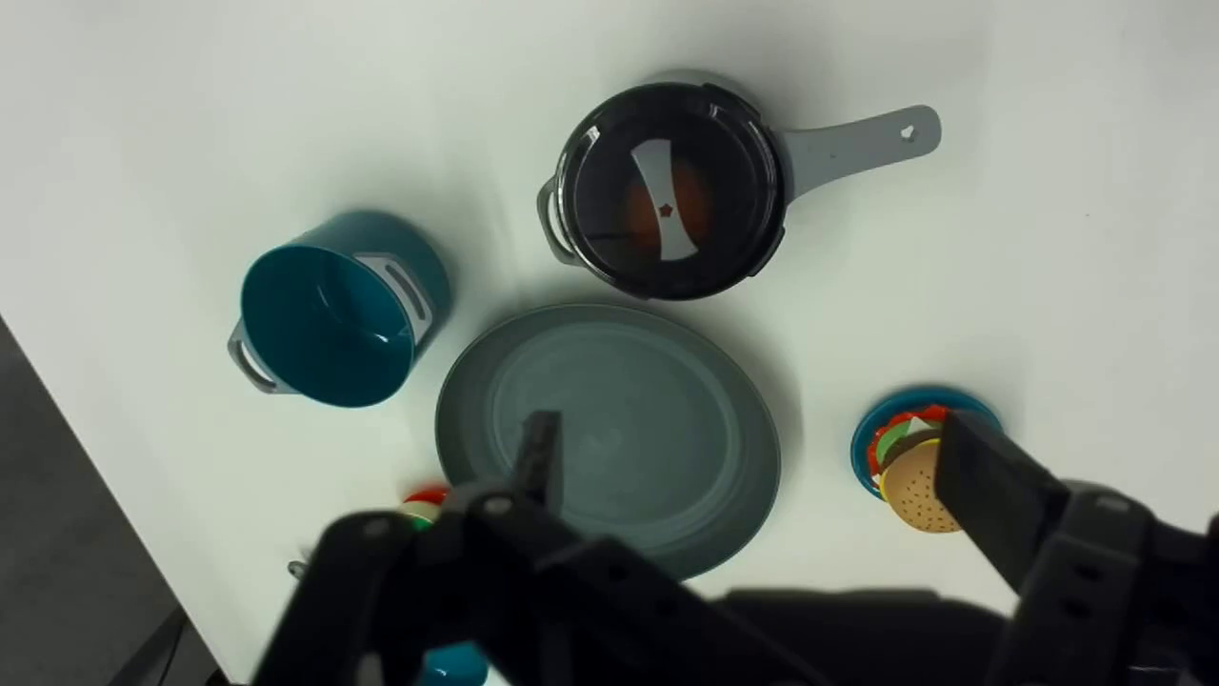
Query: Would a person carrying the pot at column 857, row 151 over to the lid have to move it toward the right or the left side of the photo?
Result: left
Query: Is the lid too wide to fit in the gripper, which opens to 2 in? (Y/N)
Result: Y
